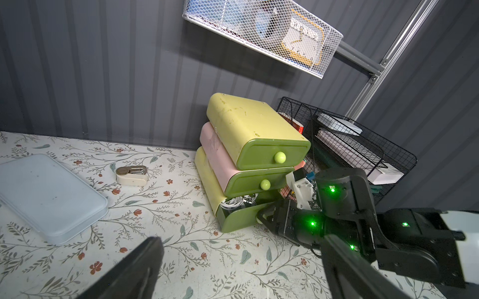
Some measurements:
> How far apart are the fingertips and the drawer at pixel (253, 131)? [cm] Use a full sentence.
The separation between the fingertips and the drawer at pixel (253, 131) measures 23.9 cm.
